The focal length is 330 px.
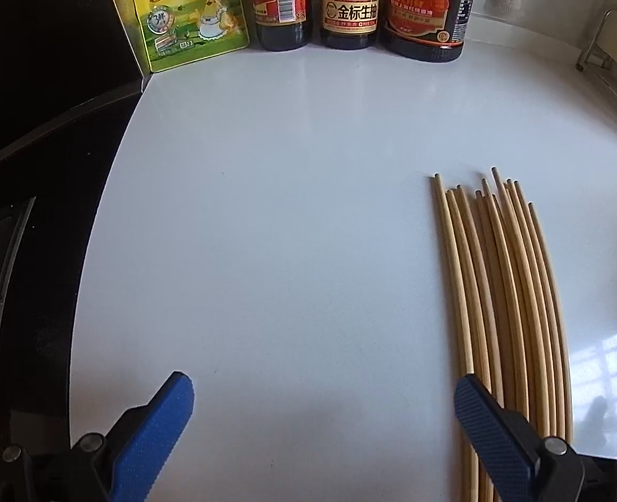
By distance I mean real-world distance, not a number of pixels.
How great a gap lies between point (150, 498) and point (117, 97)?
0.396 m

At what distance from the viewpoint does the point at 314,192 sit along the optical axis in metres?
0.213

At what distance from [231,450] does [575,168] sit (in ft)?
1.165

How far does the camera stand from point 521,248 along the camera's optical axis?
6.88 inches

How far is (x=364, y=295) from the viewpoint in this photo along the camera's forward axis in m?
0.175

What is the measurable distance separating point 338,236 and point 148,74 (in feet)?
1.076

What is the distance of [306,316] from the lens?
0.171m

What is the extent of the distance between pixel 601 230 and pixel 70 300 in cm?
41.8

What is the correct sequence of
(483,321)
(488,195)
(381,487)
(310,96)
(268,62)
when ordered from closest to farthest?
(381,487)
(483,321)
(488,195)
(310,96)
(268,62)

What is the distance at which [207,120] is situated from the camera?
26.4cm

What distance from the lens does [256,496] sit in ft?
0.410

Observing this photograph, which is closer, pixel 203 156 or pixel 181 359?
pixel 181 359

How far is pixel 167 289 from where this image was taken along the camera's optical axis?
7.26 inches

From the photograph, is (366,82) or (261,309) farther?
(366,82)

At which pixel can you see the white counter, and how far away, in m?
[272, 225], 0.202 m

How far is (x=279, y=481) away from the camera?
12.9 cm

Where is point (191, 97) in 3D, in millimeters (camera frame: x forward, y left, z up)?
(288, 118, 156)

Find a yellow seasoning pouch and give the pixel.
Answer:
(187, 2)

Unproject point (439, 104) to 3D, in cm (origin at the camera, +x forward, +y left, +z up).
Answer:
(26.3, -11.8, 13.8)
